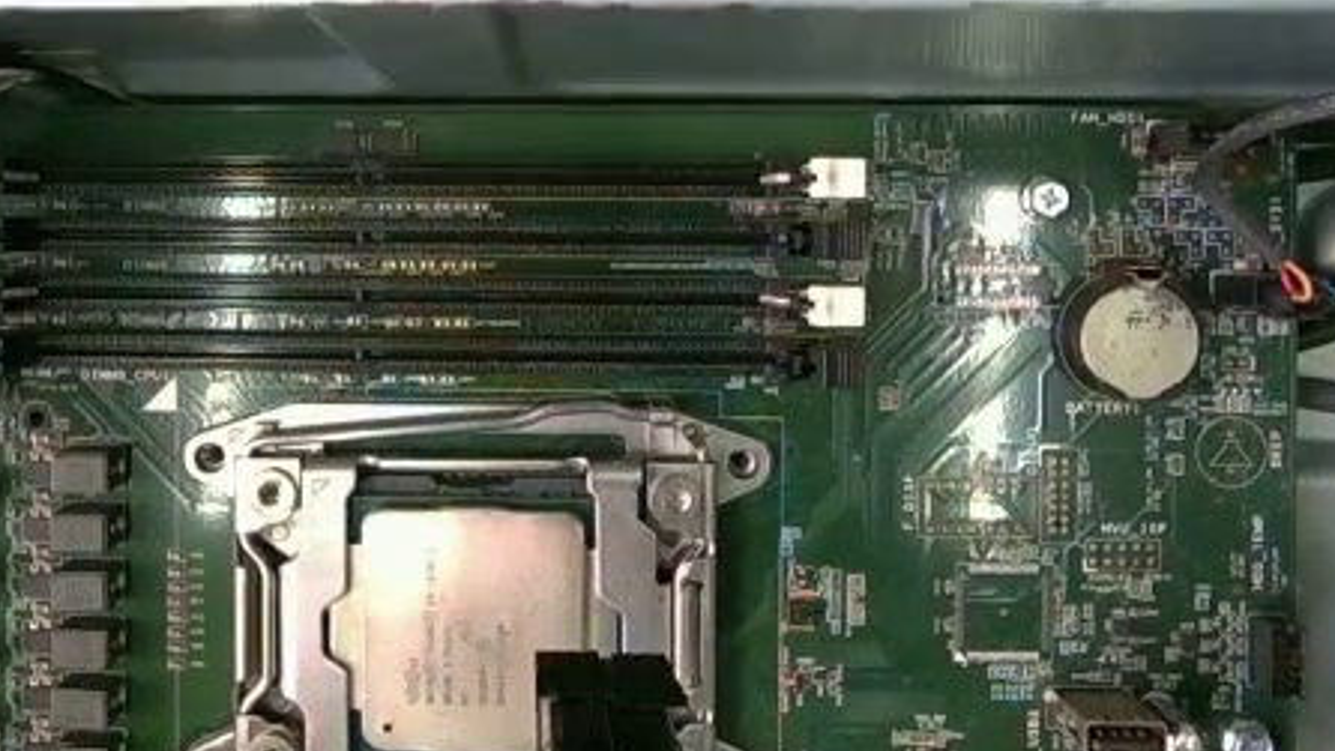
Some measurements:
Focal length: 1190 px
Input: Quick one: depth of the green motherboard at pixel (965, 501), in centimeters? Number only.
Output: 20.6
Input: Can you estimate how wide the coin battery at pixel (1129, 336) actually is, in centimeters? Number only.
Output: 2.3
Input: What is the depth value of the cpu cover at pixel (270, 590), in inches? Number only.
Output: 8.1
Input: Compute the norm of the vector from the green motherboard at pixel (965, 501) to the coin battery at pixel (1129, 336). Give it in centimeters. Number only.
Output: 4.0
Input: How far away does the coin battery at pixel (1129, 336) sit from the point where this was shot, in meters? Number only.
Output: 0.199
